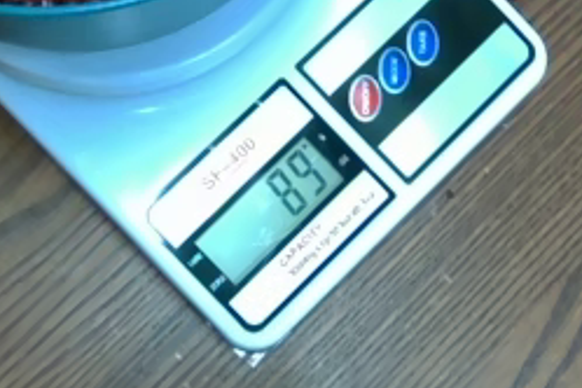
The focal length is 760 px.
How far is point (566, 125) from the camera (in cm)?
27.6
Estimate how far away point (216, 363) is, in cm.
26.3
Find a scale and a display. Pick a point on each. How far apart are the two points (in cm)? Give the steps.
Scale: pixel (258, 136), depth ≈ 25.5 cm
Display: pixel (291, 188), depth ≈ 25.4 cm
Offset across the image ≈ 2.0 cm
Depth offset = 25.5 - 25.4 = 0.1 cm
Straight-line distance = √(offset across the image² + depth offset²) = √(2.0² + 0.1²) = 2.0 cm
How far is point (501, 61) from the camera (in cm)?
26.3
